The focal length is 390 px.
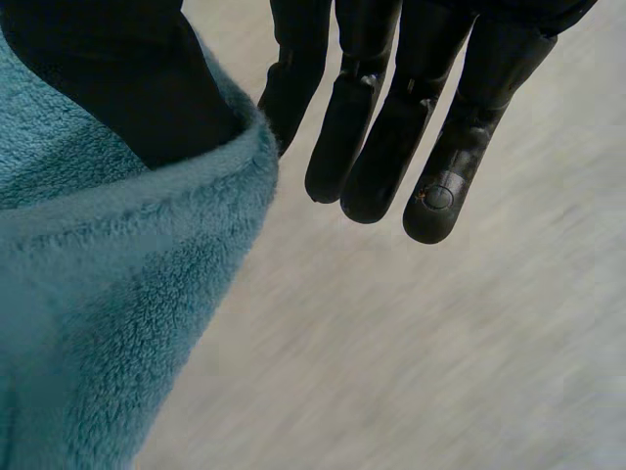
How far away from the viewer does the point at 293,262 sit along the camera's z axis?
552mm

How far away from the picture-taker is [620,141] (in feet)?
2.130

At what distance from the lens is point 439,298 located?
56.9cm

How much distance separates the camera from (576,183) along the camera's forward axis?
62.8cm

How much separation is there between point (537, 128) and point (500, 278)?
0.857ft

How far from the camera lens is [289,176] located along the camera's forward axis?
0.572 m

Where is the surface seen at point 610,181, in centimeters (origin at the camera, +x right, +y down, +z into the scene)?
(50.3, -8.4, 63.7)

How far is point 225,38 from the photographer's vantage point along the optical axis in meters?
0.596

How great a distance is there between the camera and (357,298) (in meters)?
0.554

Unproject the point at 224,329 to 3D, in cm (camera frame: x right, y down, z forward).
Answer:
(-11.6, 13.3, 52.6)

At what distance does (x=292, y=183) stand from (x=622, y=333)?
564mm

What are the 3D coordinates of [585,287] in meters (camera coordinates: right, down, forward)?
(0.435, 0.088, 0.602)

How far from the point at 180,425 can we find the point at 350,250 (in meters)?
0.328

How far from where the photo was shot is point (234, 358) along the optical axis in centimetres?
52.1

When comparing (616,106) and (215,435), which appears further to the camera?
(616,106)

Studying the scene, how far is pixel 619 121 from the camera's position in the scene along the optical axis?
65.5 cm

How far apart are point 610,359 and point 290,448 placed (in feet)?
1.654

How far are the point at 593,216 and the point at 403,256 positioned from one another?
333 millimetres

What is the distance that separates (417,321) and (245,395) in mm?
262
